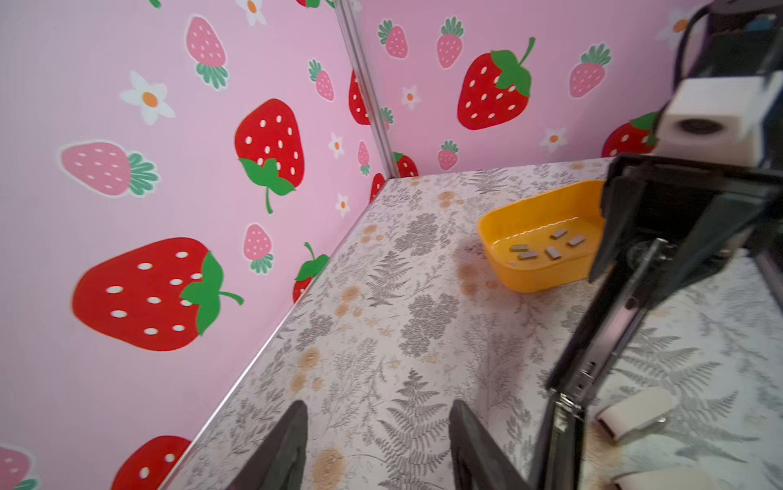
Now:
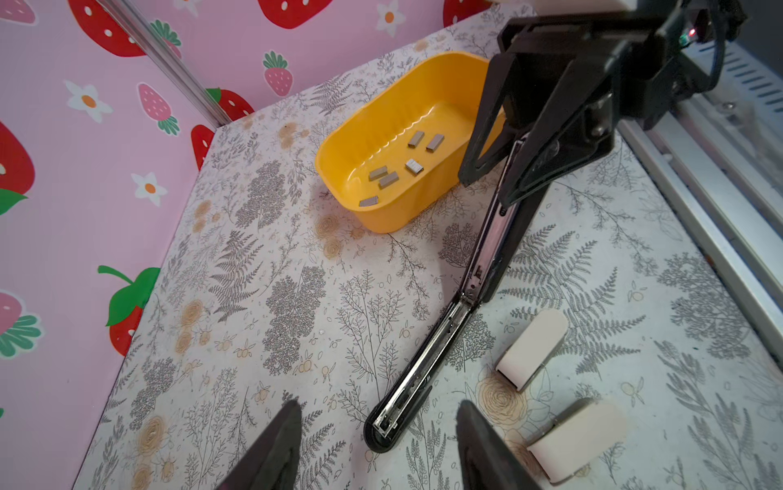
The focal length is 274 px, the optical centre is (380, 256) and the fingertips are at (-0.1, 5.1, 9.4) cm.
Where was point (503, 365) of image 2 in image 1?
[604, 414]
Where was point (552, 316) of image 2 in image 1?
[658, 393]
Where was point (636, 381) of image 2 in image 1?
[735, 484]
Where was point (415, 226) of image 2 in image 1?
[544, 295]
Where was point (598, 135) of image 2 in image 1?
[720, 256]
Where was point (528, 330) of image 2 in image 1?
[633, 398]
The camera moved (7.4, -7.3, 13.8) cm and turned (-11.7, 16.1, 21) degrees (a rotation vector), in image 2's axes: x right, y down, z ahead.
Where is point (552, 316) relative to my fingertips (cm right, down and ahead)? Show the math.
Match in image 1: (658, 393)
Lens distortion: small, but non-square pixels can throw off triangulation
Depth ~ 21.2 cm
Right of the camera ~ 13.4 cm
Down from the camera ~ 4.3 cm
From the fingertips = (right, down, depth) - fingertips = (13.4, 4.3, 21.2) - (-0.1, 5.1, 9.4) = (13.5, -0.8, 11.8) cm
Between the fingers? no
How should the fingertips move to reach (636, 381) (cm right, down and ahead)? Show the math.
Match in image 1: (735, 484)
Lens distortion: small, but non-square pixels can throw off triangulation
Depth ~ 20.9 cm
Right of the camera ~ 19.6 cm
Down from the camera ~ 8.9 cm
From the fingertips = (right, down, depth) - fingertips = (19.6, 8.9, 20.9) - (-0.1, 5.1, 9.4) = (19.7, 3.8, 11.5) cm
Between the fingers? no
